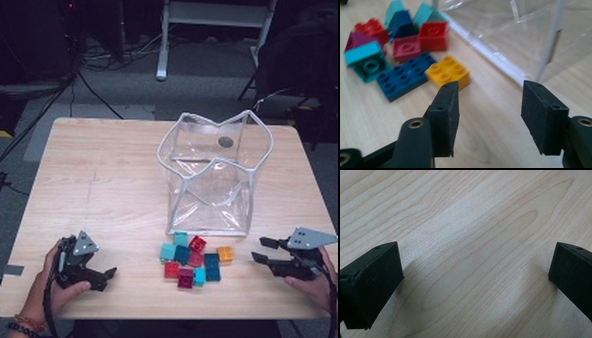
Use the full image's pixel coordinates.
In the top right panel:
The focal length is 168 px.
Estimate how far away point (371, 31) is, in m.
0.209
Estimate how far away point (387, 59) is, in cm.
20.3
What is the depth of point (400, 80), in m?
0.166
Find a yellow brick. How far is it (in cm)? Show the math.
Position in the image: (447, 72)
Endpoints: (435, 63), (463, 88)
Span in the image = sqrt((463 - 435)^2 + (88 - 63)^2) = 38 px
Real span: about 3.7 cm
Distance from the camera = focal length * real span / span in the image = 168 * 3.7 / 38 = 16.4 cm
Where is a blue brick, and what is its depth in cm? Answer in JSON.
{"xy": [404, 77], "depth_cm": 17.2}
